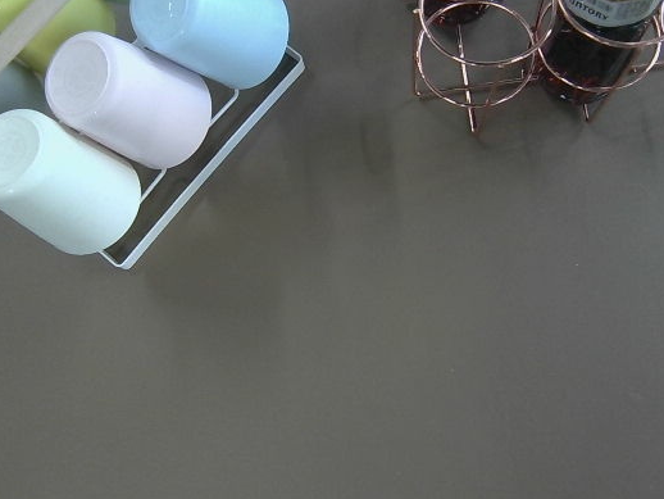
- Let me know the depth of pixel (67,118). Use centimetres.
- about 34.4 cm
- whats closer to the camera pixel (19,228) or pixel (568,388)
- pixel (568,388)
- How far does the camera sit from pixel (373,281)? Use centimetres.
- about 46.2 cm
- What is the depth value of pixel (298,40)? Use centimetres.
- about 51.2 cm
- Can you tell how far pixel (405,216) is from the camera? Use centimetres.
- about 47.0 cm
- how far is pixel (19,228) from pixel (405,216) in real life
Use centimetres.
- about 32.2 cm
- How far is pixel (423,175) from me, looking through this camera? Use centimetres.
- about 47.5 cm
